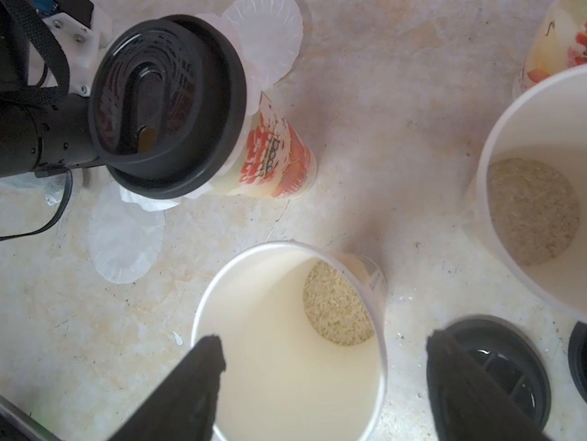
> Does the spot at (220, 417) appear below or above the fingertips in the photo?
In the photo, the spot at (220, 417) is below the fingertips.
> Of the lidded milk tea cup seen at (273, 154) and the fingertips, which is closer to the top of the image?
The lidded milk tea cup seen at (273, 154) is closer to the top edge than the fingertips.
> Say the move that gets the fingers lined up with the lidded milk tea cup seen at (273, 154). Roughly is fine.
I'd say 3 centimetres left and 1 centimetre up.
